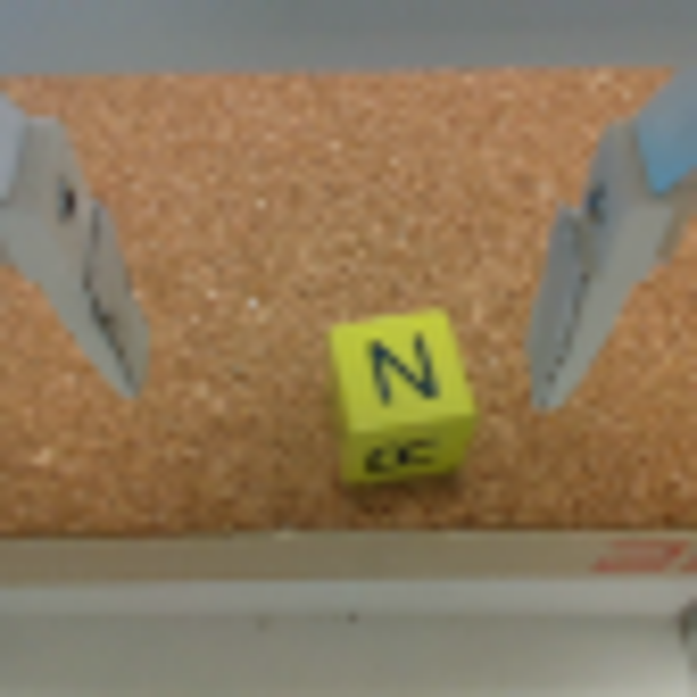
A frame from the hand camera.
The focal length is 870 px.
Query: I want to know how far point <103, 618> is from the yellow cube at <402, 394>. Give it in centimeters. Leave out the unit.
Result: 17.9
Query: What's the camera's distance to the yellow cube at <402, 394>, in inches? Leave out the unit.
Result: 9.2
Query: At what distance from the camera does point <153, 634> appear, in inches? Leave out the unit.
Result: 13.3
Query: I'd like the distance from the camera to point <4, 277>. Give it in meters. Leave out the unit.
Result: 0.294
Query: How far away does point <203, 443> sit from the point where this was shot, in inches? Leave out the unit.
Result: 10.3
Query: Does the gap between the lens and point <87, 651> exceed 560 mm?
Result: No.
